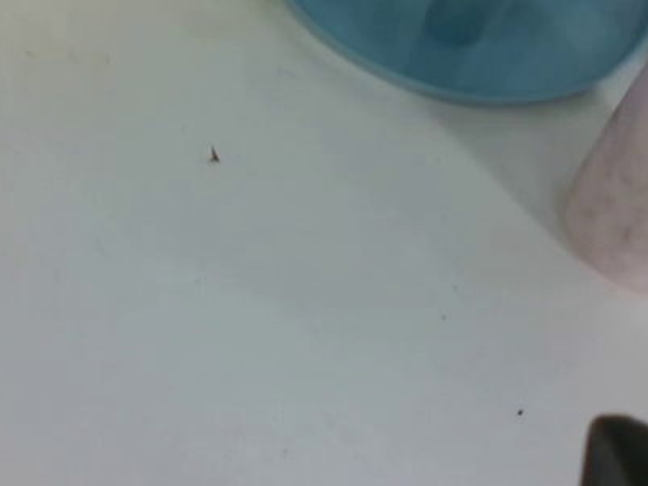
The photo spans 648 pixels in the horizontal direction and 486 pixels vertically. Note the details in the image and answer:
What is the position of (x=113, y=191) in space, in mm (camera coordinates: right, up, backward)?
(-74, 18, -339)

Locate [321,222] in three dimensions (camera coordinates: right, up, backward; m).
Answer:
(-0.001, 0.008, -0.355)

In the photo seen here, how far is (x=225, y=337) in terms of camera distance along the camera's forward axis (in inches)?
12.87

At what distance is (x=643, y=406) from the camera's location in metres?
0.354

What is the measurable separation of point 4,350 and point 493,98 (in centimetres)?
20.8

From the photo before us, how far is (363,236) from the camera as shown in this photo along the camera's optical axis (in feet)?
1.169

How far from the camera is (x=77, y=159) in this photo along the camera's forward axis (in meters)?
0.341

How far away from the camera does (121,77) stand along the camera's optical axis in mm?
360

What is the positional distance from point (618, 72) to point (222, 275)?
197 mm

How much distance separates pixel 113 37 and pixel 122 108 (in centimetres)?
3.2

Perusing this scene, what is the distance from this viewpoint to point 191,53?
372mm

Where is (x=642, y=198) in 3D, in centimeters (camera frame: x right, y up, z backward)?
(10.3, 1.5, -32.4)

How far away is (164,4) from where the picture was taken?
0.378m

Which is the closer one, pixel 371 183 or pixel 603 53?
pixel 371 183

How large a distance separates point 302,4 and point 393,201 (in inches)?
3.53

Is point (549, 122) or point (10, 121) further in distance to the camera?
point (549, 122)

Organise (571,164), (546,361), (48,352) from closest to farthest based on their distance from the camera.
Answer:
1. (48,352)
2. (546,361)
3. (571,164)

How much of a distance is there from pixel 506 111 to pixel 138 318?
17.3 cm

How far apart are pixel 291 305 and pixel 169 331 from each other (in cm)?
4.4

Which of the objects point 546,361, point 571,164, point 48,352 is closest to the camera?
point 48,352

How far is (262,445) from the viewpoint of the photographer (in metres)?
0.315

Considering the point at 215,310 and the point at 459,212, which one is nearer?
the point at 215,310

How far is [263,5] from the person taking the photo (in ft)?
1.279
